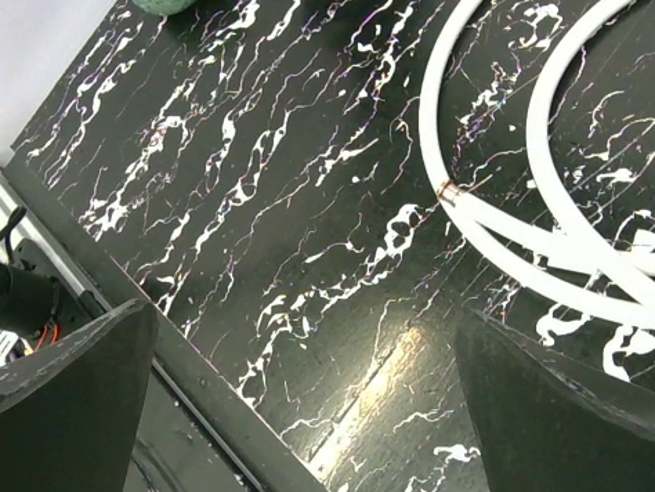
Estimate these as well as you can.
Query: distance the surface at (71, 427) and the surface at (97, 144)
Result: 58.3 centimeters.
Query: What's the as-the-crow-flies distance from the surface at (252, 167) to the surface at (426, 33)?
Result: 19.3 centimeters.
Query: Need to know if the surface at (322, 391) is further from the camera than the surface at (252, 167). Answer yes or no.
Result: No.
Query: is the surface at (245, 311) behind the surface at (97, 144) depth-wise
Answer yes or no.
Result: No.
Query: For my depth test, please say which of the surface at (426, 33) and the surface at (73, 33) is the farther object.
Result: The surface at (73, 33).
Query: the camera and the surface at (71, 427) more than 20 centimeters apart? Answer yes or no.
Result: No.
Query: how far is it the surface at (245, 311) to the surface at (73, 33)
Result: 51.0 centimeters.
